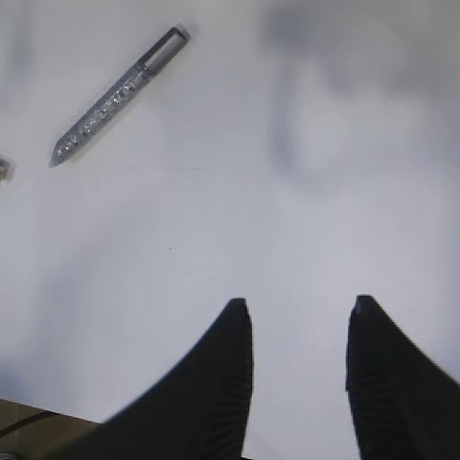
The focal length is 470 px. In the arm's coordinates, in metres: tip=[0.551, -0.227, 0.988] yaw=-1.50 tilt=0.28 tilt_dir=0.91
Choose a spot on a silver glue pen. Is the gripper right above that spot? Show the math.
Silver glue pen: pixel (168, 47)
Where the gripper would land: (351, 182)
Offset right in the picture ≈ -0.119 m
Offset up in the picture ≈ 0.084 m
Picture right, in the arm's axes = (cos(yaw), sin(yaw)) = (cos(-1.50), sin(-1.50)) = (0.071, -0.997)
Picture up, in the arm's axes = (-sin(yaw), cos(yaw)) = (0.997, 0.071)
Move = offset right · picture right + offset up · picture up = -0.119 · (0.071, -0.997) + 0.084 · (0.997, 0.071) = (0.075, 0.125) m
Goal = tip + move = (0.551, -0.227) + (0.075, 0.125) = (0.626, -0.102) m
Distance to move = √(0.075² + 0.125²) = 0.146 m
Lined up (within 0.02 m)? 0.146 ≥ 0.02, so no
